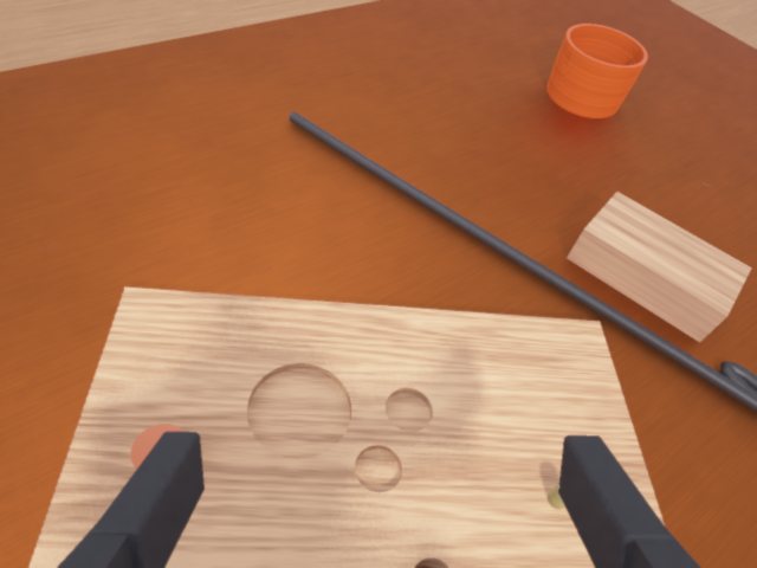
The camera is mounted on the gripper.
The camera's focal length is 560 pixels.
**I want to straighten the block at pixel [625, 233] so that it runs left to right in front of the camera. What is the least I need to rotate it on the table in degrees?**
40 degrees

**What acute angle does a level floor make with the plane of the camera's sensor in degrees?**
40 degrees

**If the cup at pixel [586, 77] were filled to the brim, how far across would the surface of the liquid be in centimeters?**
5 centimeters

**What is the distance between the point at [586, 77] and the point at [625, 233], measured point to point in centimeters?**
14 centimeters

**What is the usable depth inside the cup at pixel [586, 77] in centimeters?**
4 centimeters

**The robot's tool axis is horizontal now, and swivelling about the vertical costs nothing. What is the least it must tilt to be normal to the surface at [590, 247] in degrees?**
0 degrees

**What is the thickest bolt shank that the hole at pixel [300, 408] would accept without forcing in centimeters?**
4 centimeters

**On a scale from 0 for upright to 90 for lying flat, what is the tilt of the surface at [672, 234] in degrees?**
90 degrees

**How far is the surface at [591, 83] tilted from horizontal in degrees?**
88 degrees

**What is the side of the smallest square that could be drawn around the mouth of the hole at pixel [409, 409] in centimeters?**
2 centimeters

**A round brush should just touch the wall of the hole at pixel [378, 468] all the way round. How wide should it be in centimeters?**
2 centimeters

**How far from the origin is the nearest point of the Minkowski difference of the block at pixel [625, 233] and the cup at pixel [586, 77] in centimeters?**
11 centimeters

